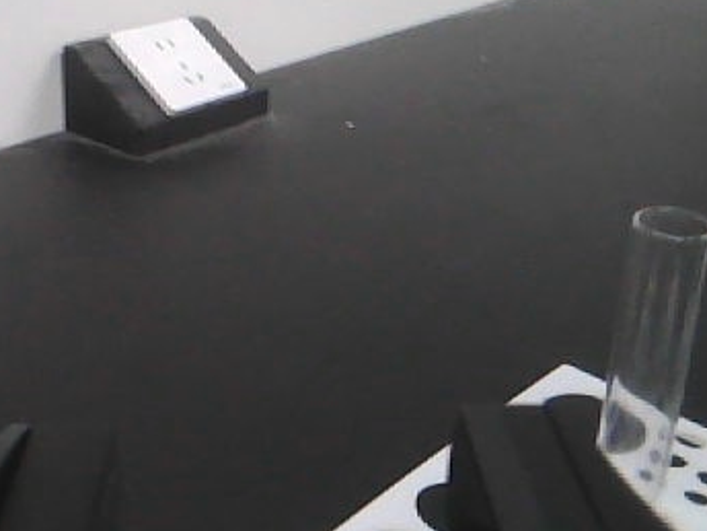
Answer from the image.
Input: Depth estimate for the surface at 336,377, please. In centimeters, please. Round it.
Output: Around 50 cm.
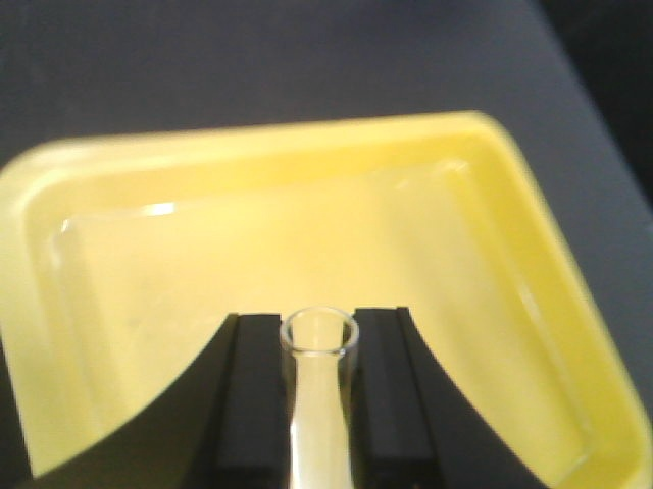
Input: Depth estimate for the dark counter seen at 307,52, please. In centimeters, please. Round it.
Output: Around 36 cm.
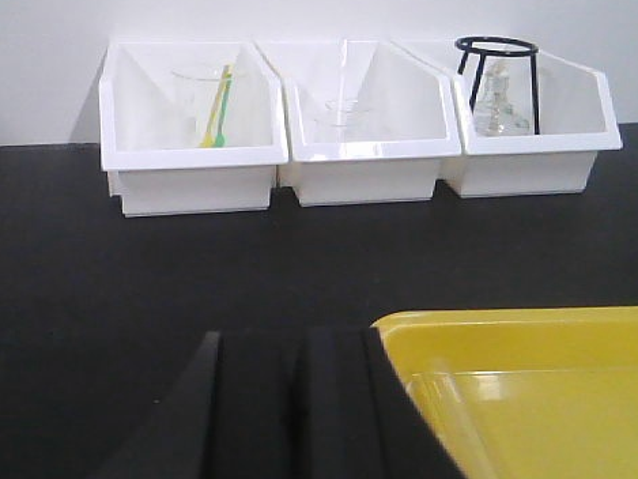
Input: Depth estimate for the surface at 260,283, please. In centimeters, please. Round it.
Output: Around 50 cm.
